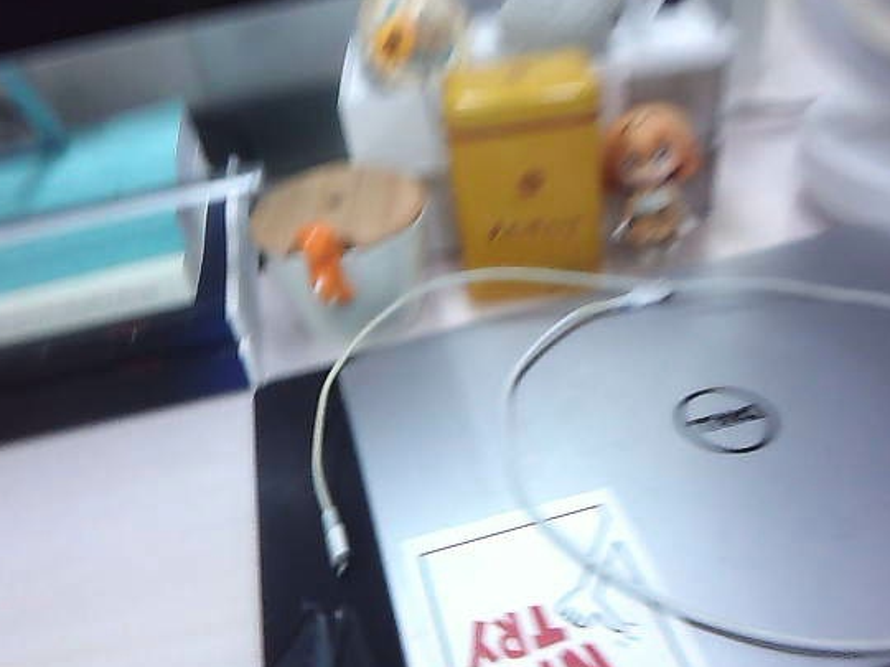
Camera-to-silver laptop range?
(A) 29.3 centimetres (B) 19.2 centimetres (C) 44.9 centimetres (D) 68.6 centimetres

A

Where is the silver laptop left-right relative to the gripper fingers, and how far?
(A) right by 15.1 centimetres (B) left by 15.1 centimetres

A

